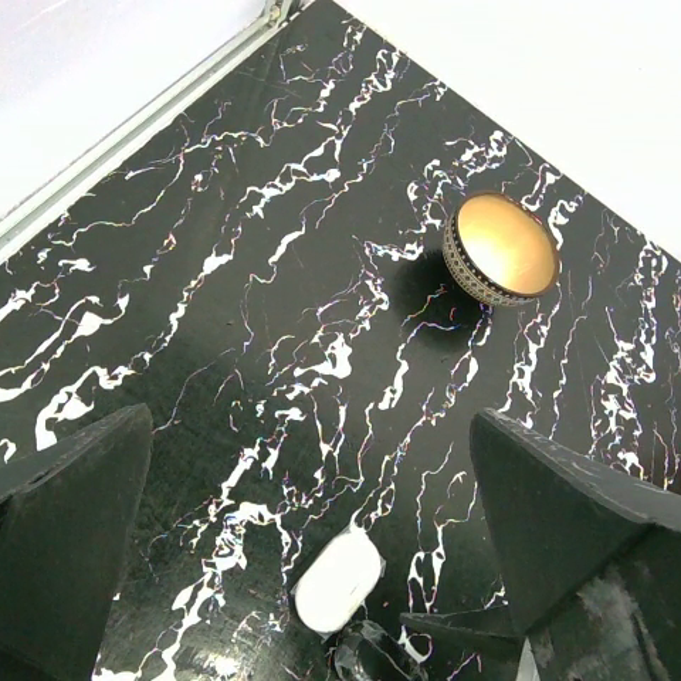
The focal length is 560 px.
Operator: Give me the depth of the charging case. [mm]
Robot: about 354mm
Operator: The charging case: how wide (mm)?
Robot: about 43mm
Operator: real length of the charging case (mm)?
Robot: about 68mm
